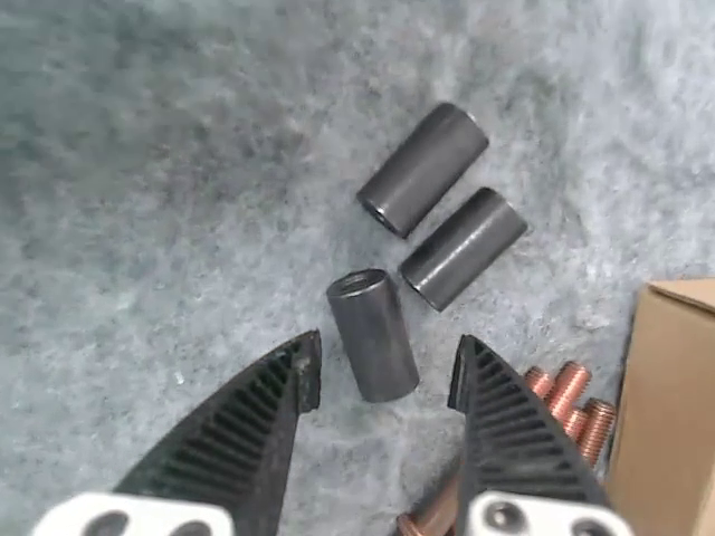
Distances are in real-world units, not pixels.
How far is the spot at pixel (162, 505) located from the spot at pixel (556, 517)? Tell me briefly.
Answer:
Straight line: 2.3 inches.
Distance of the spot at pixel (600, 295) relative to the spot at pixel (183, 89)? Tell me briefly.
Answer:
Approximately 5.9 inches.
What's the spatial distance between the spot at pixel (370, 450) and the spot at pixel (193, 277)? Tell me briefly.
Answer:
Close to 3.1 inches.
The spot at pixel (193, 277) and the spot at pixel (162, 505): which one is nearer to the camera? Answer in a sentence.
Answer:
The spot at pixel (162, 505) sits closer.
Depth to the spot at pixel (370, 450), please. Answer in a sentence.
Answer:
The camera is 6.5 inches from the spot at pixel (370, 450).
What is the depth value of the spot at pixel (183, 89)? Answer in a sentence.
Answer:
The depth is 5.1 inches.
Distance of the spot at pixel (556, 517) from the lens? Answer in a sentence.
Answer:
The camera is 3.0 inches from the spot at pixel (556, 517).
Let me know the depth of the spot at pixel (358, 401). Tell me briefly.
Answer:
Close to 6.4 inches.
